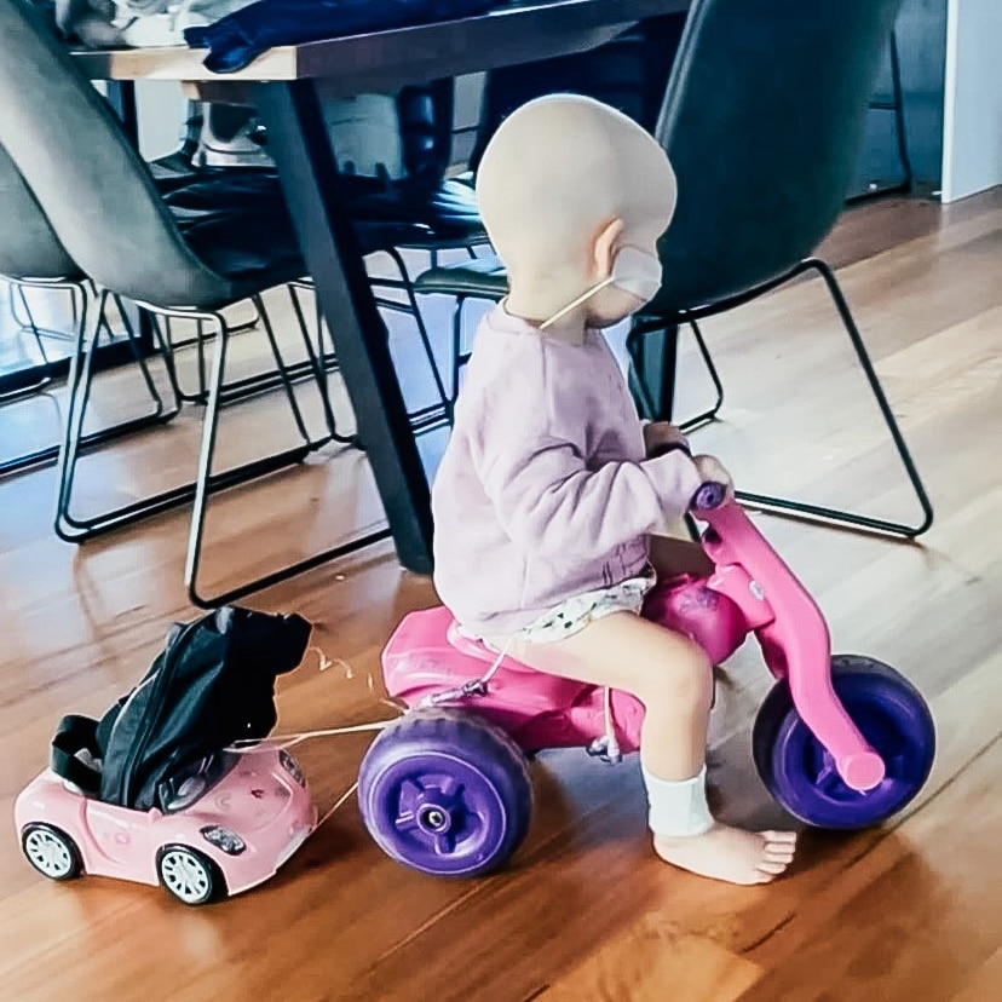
width (the sweatshirt sleeve at (582, 495)) (meters) = 0.09
camera range to the mask ear loop at (577, 301) (meters) = 1.92
